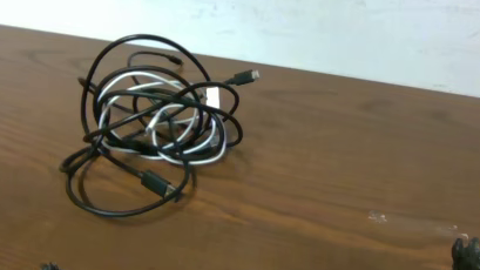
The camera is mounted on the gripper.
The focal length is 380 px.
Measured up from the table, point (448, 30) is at 8.4 cm.
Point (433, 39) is 7.0 cm above the table.
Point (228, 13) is 7.1 cm above the table.
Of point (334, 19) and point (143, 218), point (143, 218) is lower.
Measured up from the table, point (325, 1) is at 10.3 cm.
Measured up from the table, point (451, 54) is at 5.3 cm.
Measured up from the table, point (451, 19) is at 10.0 cm.
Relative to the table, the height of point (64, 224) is 0.0 cm.
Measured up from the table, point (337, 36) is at 5.6 cm.
